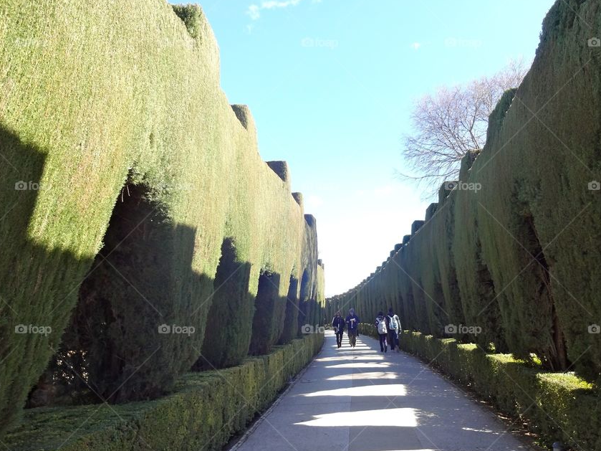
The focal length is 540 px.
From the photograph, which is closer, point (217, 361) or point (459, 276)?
point (217, 361)

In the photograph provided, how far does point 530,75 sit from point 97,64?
217 inches

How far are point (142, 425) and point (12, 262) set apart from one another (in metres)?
2.17

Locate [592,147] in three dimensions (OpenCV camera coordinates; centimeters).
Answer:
(269, -72, 498)

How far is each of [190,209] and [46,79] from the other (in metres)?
3.25

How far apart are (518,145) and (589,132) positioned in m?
2.89

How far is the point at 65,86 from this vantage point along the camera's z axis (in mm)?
3678

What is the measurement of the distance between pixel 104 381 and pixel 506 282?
657cm

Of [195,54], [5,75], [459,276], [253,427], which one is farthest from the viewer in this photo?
[459,276]

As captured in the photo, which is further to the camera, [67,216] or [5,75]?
[67,216]

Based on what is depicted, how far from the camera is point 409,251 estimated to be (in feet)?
84.8

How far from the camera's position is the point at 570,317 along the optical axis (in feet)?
19.6

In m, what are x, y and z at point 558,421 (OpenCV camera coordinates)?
(3.05, 2.31, 6.37)

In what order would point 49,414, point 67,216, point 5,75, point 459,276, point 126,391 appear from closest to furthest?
1. point 5,75
2. point 67,216
3. point 49,414
4. point 126,391
5. point 459,276

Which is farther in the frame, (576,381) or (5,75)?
(576,381)

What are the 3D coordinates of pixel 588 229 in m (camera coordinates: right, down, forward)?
(2.77, 0.04, 5.20)

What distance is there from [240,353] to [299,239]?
408 inches

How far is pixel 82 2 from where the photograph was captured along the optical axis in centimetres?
397

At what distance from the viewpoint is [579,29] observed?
5.36 metres

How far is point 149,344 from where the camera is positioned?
581cm

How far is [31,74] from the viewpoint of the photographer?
3.28 m

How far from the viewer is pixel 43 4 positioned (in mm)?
3427

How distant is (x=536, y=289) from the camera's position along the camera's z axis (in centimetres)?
838
